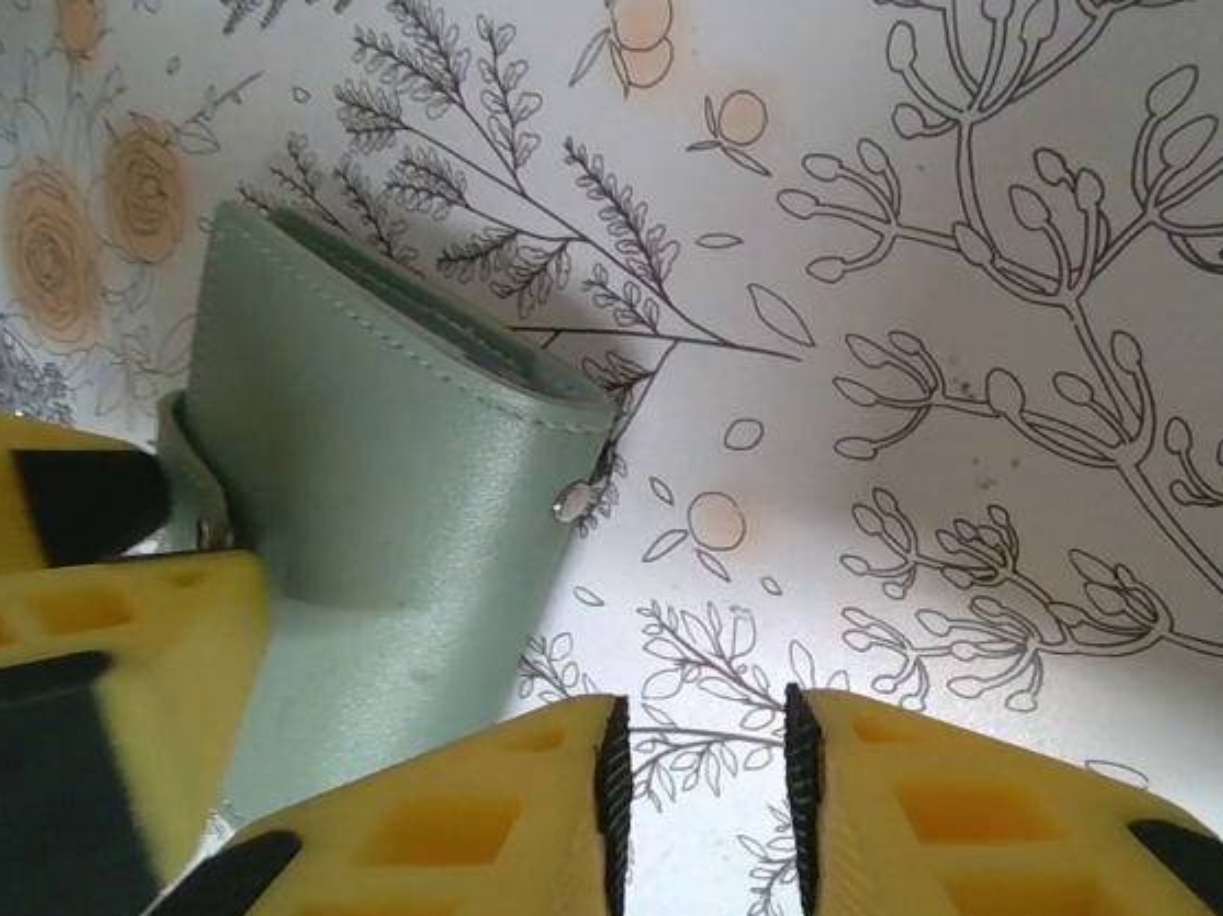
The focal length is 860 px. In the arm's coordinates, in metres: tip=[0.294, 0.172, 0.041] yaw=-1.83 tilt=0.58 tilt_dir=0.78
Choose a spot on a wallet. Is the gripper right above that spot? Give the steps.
Wallet: at (367, 436)
Going straight down, the gripper lands at: (809, 631)
Offset right in the picture ≈ -0.059 m
Offset up in the picture ≈ 0.027 m
Picture right, in the arm's axes = (cos(yaw), sin(yaw)) = (cos(-1.83), sin(-1.83)) = (-0.256, -0.967)
Picture up, in the arm's axes = (-sin(yaw), cos(yaw)) = (0.967, -0.256)
Move = offset right × picture right + offset up × picture up = -0.059 × (-0.256, -0.967) + 0.027 × (0.967, -0.256) = (0.041, 0.050) m
New position = tip + move = (0.294, 0.172) + (0.041, 0.050) = (0.335, 0.222) m
Length of the move = √(0.041² + 0.050²) = 0.065 m
Lined up (within 0.02 m)? 0.065 ≥ 0.02, so no
